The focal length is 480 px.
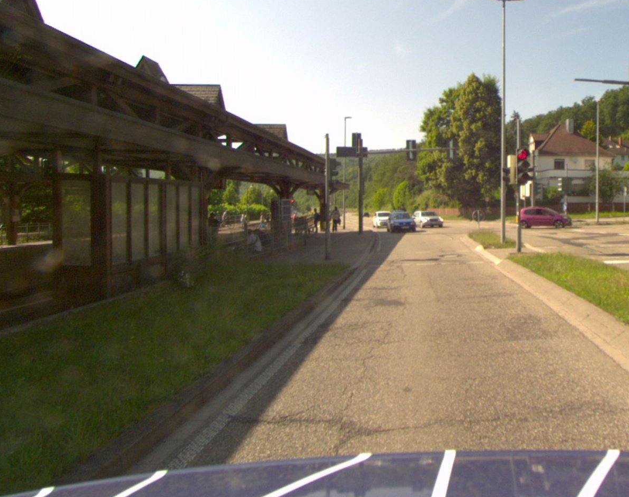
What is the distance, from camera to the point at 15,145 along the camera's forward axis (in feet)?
30.2

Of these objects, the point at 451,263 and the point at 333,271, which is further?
the point at 451,263

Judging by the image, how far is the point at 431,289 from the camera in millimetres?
9790

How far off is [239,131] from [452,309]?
15.5 meters

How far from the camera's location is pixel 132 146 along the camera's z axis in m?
9.38

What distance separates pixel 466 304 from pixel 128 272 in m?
6.38

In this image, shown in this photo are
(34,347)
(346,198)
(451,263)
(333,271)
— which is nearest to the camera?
(34,347)

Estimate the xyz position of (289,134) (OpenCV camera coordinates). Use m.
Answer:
(-1.16, -7.18, 31.43)

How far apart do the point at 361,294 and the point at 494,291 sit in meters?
2.62

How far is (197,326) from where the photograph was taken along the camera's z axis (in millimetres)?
7291

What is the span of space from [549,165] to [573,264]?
170 feet

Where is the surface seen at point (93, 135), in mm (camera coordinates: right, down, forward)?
(-3105, -1747, 8398)

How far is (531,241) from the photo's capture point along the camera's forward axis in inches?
788

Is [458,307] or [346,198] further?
[346,198]

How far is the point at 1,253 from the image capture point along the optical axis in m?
25.2

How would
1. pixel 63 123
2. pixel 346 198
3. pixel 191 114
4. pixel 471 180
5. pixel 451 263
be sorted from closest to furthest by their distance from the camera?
1. pixel 63 123
2. pixel 451 263
3. pixel 191 114
4. pixel 346 198
5. pixel 471 180

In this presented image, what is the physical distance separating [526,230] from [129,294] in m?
24.0

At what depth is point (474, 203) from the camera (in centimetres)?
5542

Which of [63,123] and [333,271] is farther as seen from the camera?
[333,271]

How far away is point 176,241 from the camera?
12155 mm

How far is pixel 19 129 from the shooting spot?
7.12 m

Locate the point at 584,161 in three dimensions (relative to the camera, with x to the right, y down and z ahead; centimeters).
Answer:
(3431, -1089, 5416)

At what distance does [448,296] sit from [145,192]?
6.39 meters
